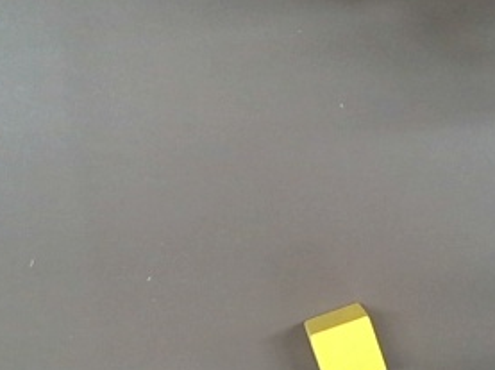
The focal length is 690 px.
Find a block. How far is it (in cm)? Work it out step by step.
Location: (345, 351)
Endpoints: (315, 357), (377, 336)
Apparent size = sqrt((377 - 315)**2 + (357 - 336)**2) = 65 px
True size ~ 5.2 cm
Depth = focal length * true size / apparent size = 690 * 5.2 / 65 = 55.2 cm
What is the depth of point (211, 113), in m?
0.55
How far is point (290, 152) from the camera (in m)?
0.56
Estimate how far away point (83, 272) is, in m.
0.58
